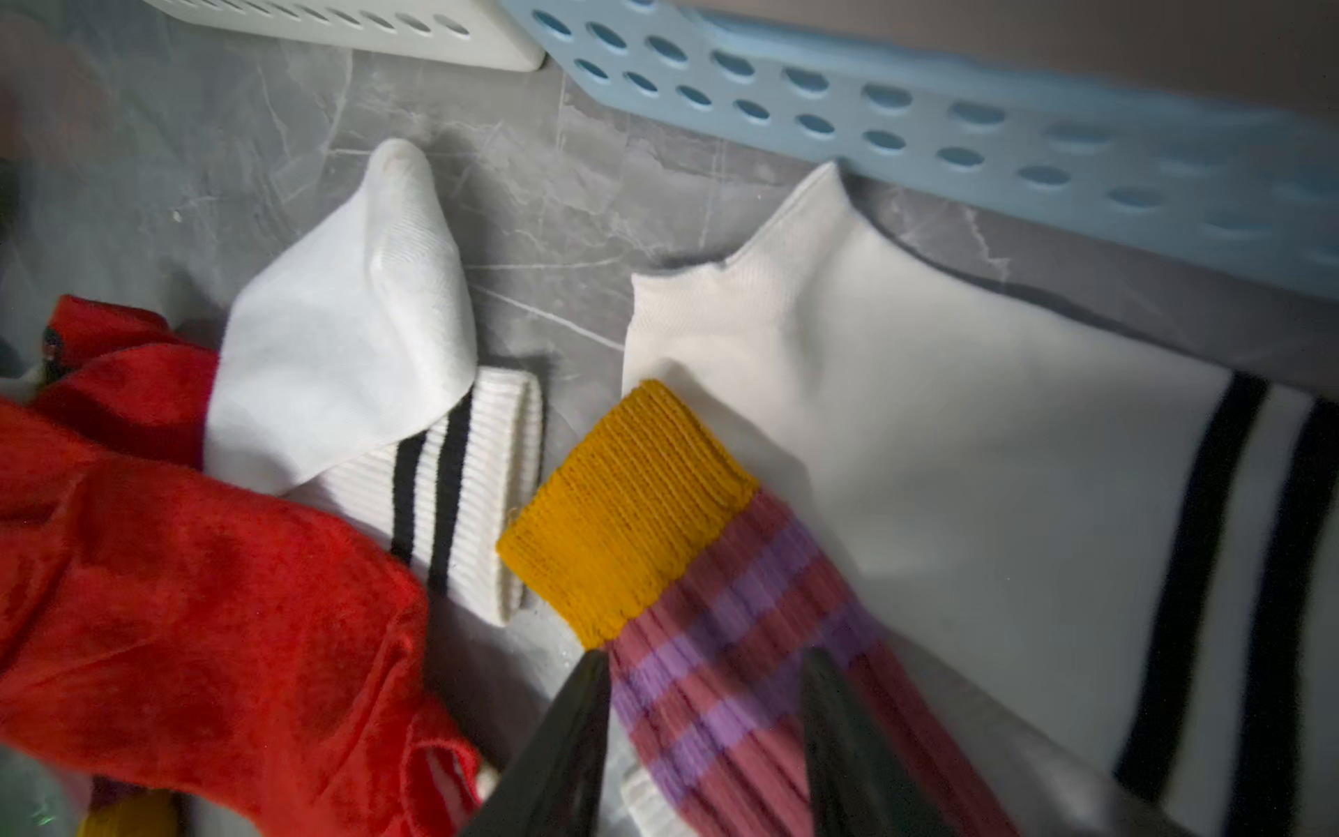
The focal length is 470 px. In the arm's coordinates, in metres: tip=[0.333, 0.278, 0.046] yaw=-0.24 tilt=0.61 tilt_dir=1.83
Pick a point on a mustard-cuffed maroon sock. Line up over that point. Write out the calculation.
Mustard-cuffed maroon sock: at (674, 549)
Spot straight below the gripper: (710, 648)
Error right in the image ≈ -0.010 m
Error up in the image ≈ 0.019 m
Image right, in the arm's axes = (cos(yaw), sin(yaw)) = (cos(-0.24), sin(-0.24)) = (0.971, -0.238)
Image up, in the arm's axes = (-sin(yaw), cos(yaw)) = (0.238, 0.971)
Move = error right × image right + error up × image up = -0.010 × (0.971, -0.238) + 0.019 × (0.238, 0.971) = (-0.005, 0.021) m
Target = tip + move = (0.333, 0.278) + (-0.005, 0.021) = (0.328, 0.299) m
Distance to move = √((-0.005)² + 0.021²) = 0.022 m
Lined up to begin with (within 0.02 m)? 0.022 ≥ 0.02, so no
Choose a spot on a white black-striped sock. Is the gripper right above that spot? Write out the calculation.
White black-striped sock: at (977, 450)
Spot straight below the gripper: (710, 648)
Error right in the image ≈ 0.058 m
Error up in the image ≈ 0.042 m
Image right, in the arm's axes = (cos(yaw), sin(yaw)) = (cos(-0.24), sin(-0.24)) = (0.971, -0.238)
Image up, in the arm's axes = (-sin(yaw), cos(yaw)) = (0.238, 0.971)
Move = error right × image right + error up × image up = 0.058 × (0.971, -0.238) + 0.042 × (0.238, 0.971) = (0.066, 0.027) m
Target = tip + move = (0.333, 0.278) + (0.066, 0.027) = (0.399, 0.305) m
Distance to move = √(0.066² + 0.027²) = 0.071 m
Lined up (within 0.02 m)? 0.071 ≥ 0.02, so no
